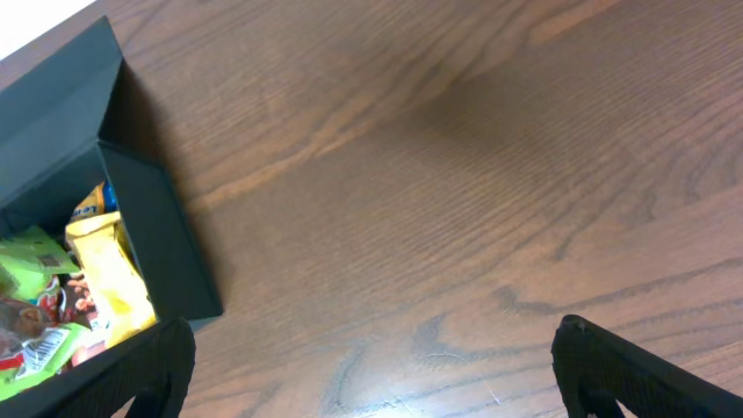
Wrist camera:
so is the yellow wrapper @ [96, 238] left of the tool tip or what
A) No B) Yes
B

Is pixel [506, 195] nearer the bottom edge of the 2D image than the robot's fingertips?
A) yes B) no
B

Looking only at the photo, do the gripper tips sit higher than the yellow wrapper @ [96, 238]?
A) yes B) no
B

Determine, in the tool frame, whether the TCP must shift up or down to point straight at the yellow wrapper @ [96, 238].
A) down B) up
A

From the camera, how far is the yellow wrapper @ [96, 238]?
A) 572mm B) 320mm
B

